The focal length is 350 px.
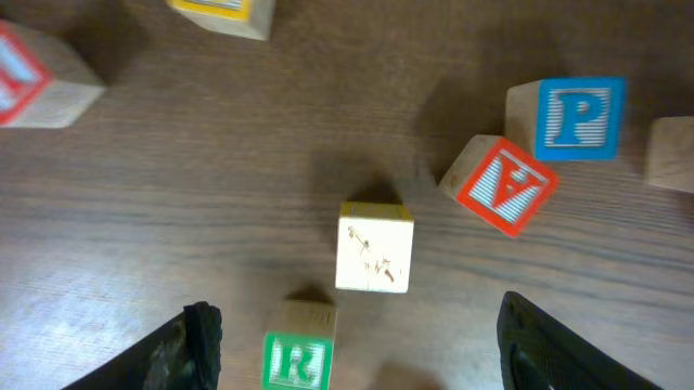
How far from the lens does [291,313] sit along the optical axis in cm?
17.6

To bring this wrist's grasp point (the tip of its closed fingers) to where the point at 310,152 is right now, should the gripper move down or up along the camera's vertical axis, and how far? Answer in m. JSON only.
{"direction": "up", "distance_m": 0.055}

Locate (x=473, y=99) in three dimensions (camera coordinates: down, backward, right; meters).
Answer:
(-0.046, -0.167, 0.060)

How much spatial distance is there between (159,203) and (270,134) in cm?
6.8

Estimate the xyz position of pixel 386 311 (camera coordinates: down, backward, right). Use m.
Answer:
(0.061, -0.187, 0.021)

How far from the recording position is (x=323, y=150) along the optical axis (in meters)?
0.17

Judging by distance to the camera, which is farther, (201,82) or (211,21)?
(201,82)

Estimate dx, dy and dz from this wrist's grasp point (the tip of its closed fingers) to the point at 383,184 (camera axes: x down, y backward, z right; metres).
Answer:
(-0.039, -0.080, 0.019)

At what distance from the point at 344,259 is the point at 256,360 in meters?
0.10

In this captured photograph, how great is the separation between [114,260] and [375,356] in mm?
150

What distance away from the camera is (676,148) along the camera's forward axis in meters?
0.15

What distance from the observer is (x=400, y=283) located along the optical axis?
0.14m

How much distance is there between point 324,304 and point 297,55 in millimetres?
127

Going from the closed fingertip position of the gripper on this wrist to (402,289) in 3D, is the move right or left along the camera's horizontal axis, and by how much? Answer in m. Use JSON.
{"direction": "right", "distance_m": 0.024}

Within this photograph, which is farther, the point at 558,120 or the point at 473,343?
the point at 473,343

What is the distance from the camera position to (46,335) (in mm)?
196

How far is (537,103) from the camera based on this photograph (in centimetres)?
14.0

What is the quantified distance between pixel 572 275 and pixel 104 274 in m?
0.25

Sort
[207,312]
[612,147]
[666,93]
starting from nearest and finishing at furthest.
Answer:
[207,312] < [612,147] < [666,93]

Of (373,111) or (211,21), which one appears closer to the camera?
(211,21)

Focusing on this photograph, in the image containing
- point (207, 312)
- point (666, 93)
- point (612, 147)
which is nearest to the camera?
point (207, 312)

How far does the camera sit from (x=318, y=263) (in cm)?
18.3

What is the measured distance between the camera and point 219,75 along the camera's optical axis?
0.17 metres

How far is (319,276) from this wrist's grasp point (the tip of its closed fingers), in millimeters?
91

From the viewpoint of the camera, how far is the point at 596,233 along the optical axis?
0.577 feet

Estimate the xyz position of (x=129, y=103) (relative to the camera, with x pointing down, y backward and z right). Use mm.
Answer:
(-46, -172, -107)
